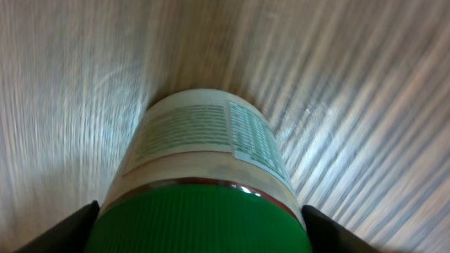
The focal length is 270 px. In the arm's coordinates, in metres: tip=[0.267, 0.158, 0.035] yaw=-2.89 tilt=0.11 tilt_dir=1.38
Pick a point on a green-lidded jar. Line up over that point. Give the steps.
Green-lidded jar: at (202, 147)
Going straight down, the gripper lands at: (204, 138)
Gap right in the image ≈ 0.000 m
Gap up in the image ≈ 0.028 m, ignoring height (the point only appears below the landing spot because of the viewpoint)
Image right, in the arm's axes = (cos(yaw), sin(yaw)) = (cos(-2.89), sin(-2.89)) = (-0.969, -0.249)
Image up, in the arm's axes = (-sin(yaw), cos(yaw)) = (0.249, -0.969)
Move = gap right × image right + gap up × image up = 0.000 × (-0.969, -0.249) + 0.028 × (0.249, -0.969) = (0.007, -0.027) m
Goal = tip + move = (0.267, 0.158) + (0.007, -0.027) = (0.274, 0.131) m
Length of the move = √(0.007² + (-0.027)²) = 0.028 m
Lined up already (within 0.02 m)? 0.028 ≥ 0.02, so no
